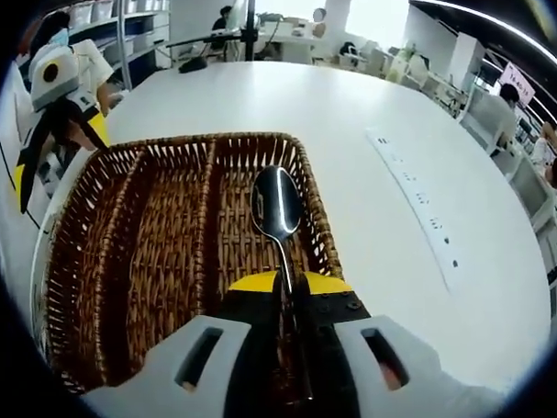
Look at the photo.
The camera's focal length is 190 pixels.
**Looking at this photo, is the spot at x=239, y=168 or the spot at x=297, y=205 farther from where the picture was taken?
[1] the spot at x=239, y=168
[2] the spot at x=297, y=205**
1

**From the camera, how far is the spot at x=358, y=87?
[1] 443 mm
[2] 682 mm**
1

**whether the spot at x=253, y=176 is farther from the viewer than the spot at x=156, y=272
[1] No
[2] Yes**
2

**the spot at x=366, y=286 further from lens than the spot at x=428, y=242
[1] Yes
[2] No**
2

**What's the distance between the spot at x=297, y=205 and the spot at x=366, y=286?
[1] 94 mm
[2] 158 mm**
1

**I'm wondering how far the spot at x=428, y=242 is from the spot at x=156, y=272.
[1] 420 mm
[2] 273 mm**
2

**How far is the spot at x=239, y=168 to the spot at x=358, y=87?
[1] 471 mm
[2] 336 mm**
1

